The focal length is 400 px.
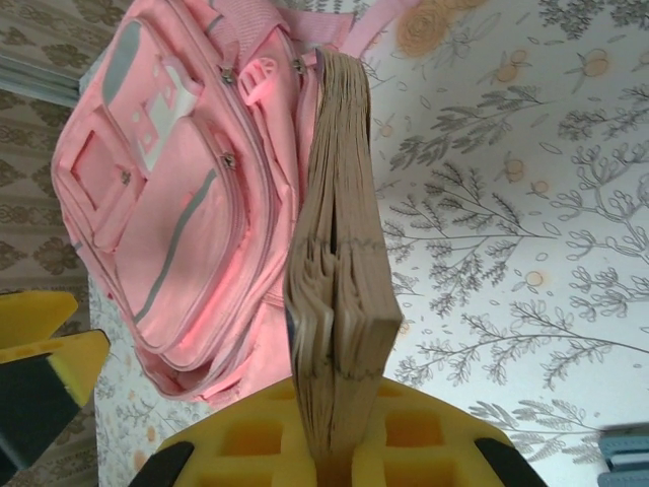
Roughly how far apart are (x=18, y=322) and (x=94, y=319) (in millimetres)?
391

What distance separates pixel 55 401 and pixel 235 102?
0.790 ft

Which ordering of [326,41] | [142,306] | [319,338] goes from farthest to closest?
[142,306] > [326,41] > [319,338]

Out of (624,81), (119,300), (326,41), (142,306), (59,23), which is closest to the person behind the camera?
(624,81)

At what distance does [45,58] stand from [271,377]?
0.734 m

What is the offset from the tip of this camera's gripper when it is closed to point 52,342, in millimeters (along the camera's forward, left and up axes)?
(118, 150, -18)

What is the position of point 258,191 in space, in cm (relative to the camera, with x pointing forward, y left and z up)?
(29.7, 5.2, 3.9)

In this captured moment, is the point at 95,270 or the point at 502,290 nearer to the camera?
the point at 502,290

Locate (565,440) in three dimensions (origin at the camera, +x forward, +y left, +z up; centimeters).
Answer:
(22.2, -13.5, -11.2)

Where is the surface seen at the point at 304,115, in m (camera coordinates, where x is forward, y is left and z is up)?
(0.310, 0.018, 0.100)

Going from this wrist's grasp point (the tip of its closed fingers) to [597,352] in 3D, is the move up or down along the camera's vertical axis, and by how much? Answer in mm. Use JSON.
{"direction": "down", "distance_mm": 24}

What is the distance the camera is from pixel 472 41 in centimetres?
26.3

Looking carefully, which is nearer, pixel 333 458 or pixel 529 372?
pixel 333 458

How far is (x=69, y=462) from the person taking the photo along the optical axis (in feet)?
2.132

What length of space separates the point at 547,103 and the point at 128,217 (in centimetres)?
40.2

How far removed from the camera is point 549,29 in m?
0.234

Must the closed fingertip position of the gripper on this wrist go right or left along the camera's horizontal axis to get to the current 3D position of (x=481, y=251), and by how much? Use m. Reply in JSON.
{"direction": "right", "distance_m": 0.098}

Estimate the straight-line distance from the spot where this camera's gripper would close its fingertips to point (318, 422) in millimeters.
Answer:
33

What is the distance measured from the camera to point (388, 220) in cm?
29.9

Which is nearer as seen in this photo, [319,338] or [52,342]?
[319,338]

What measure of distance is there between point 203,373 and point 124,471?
0.319 meters

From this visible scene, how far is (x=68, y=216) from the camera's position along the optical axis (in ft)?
1.669

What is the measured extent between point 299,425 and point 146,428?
0.550 metres

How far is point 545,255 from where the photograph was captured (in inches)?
9.12

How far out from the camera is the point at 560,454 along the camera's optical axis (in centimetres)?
22.3

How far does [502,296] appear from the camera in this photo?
24.6cm

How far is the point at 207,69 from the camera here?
351 millimetres
